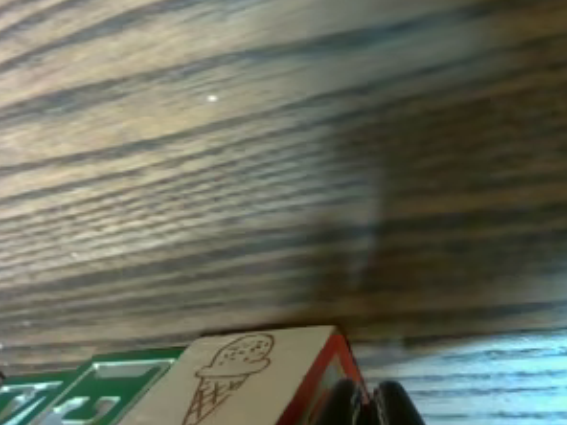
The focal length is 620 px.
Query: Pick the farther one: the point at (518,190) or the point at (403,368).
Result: point at (403,368)
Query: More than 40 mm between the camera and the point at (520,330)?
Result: yes
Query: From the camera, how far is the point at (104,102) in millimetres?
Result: 108
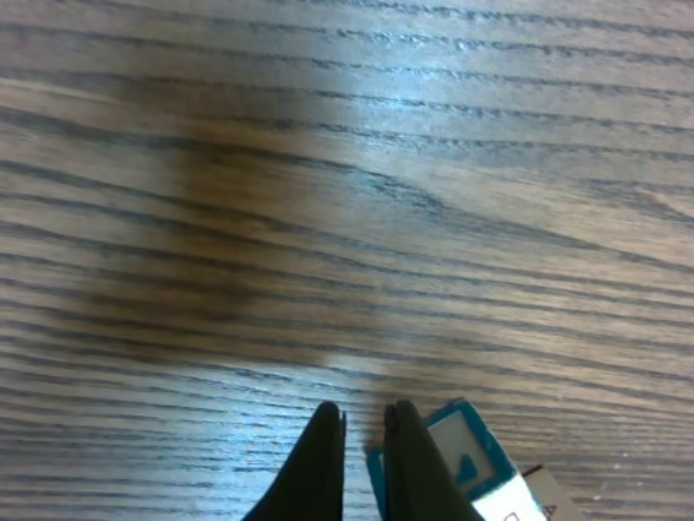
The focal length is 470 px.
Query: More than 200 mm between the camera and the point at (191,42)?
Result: no
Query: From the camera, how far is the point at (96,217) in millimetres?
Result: 97
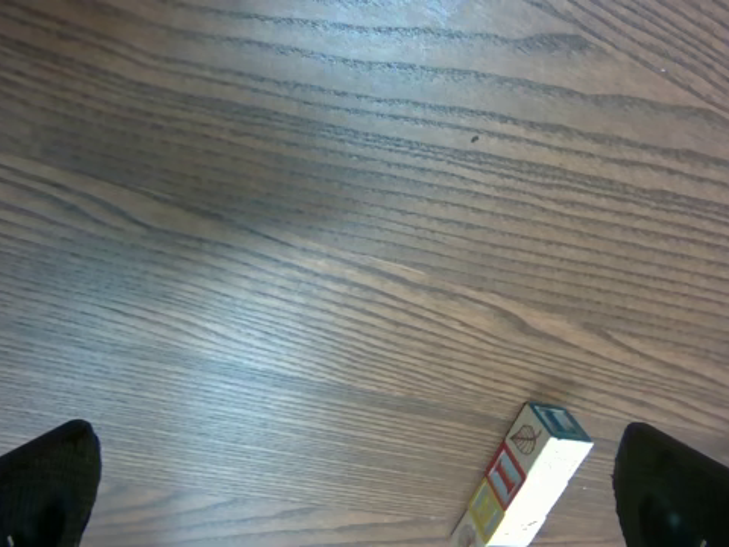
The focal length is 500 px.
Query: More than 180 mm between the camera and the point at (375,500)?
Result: yes
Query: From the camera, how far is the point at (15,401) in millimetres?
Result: 221
